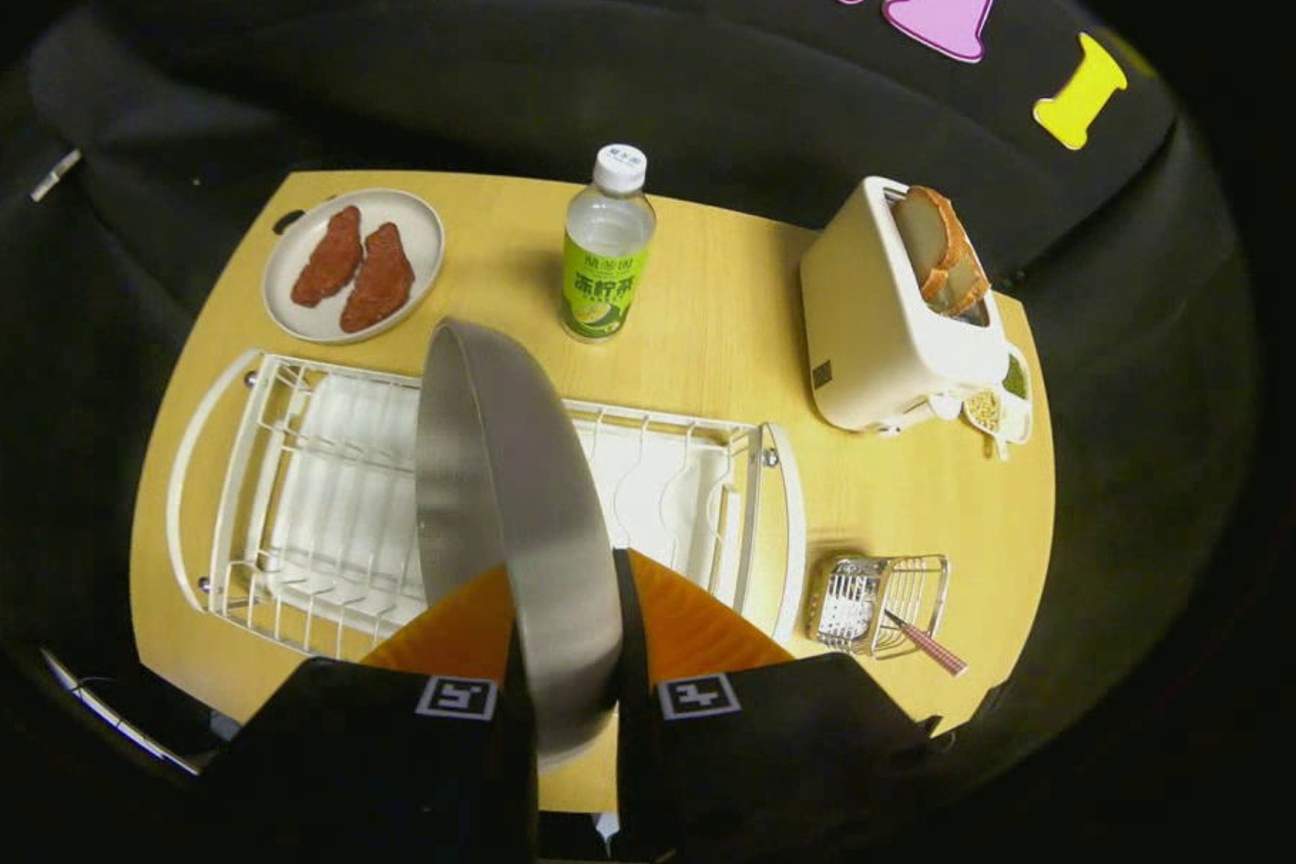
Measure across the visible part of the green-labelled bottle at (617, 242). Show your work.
Real size ~ 5.6 cm
Edge pixels: (565, 238), (650, 245)
Size in pixels = sqrt((650 - 565)**2 + (245 - 238)**2) = 85 px
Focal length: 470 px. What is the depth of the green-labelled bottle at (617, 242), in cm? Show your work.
Distance from the camera = focal length * real size / size in pixels = 470 * 5.6 / 85 = 31.0 cm
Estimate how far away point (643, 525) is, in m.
0.349
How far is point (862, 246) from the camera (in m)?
0.338
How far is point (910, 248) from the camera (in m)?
0.300
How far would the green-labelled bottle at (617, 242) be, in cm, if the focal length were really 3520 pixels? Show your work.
Distance from the camera = focal length * real size / size in pixels = 3520 * 5.6 / 85 = 231.9 cm
